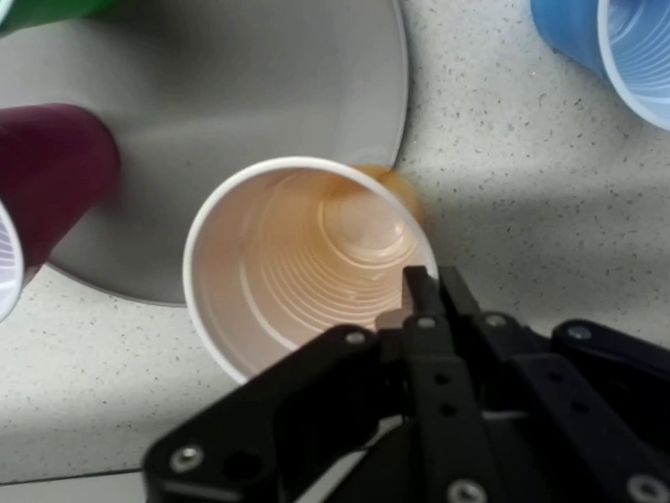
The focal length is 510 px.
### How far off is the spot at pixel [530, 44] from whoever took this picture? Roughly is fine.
I'd estimate 0.27m.

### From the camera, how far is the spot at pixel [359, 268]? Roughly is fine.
That's 0.27m.

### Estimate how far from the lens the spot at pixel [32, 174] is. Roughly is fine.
It's 0.21m away.

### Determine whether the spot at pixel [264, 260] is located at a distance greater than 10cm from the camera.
Yes

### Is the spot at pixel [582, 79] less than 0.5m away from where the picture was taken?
Yes

